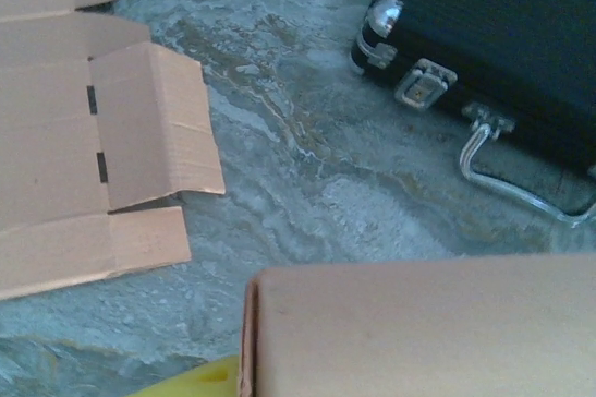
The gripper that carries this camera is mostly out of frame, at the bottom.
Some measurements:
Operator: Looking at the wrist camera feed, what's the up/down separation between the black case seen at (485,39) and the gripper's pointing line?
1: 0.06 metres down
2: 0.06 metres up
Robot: 2
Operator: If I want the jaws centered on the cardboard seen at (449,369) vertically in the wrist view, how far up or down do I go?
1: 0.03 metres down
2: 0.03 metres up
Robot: 2
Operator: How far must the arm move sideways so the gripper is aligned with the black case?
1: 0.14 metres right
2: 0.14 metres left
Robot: 1
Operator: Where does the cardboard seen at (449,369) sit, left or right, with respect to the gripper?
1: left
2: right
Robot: 2
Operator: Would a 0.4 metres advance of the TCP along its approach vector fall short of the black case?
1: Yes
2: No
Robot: 2
